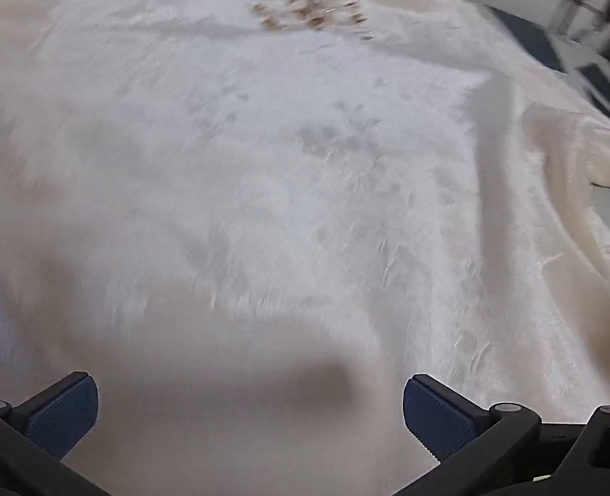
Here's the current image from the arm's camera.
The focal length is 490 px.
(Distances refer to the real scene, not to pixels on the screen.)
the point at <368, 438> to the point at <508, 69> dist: 14.3 inches
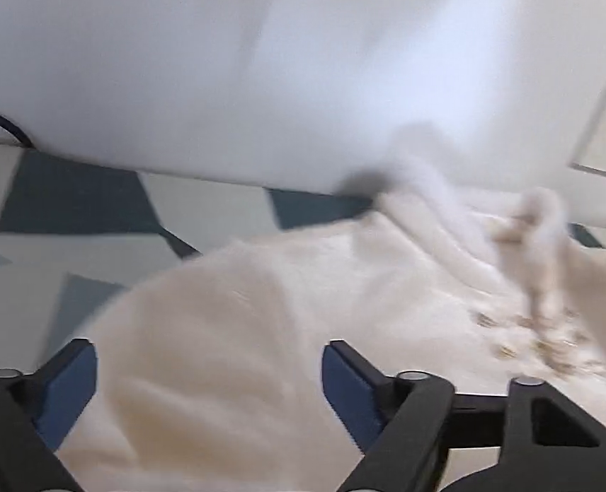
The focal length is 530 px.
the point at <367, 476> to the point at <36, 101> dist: 13.3 inches
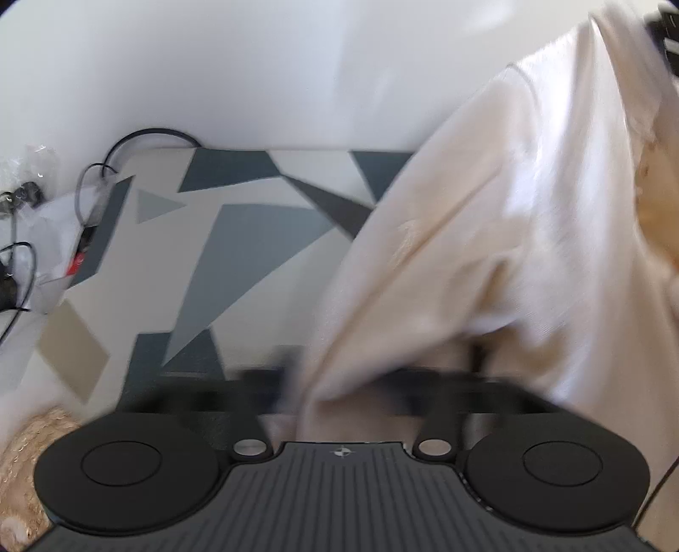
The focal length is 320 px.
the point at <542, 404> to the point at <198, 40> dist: 15.3 inches
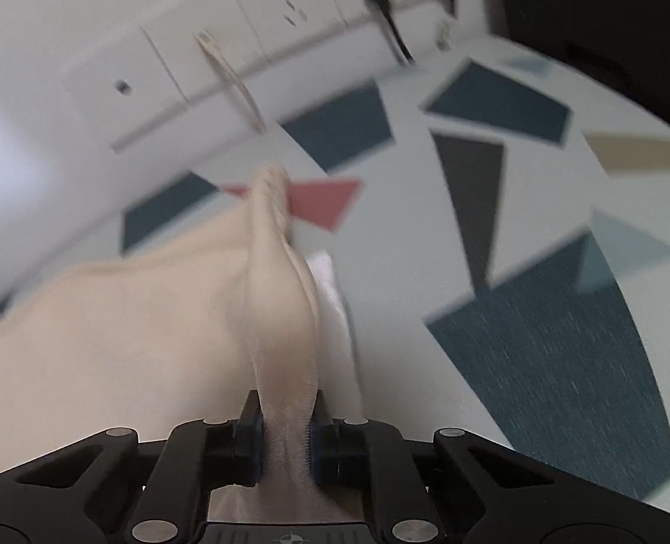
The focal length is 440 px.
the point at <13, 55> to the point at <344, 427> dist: 16.3 inches
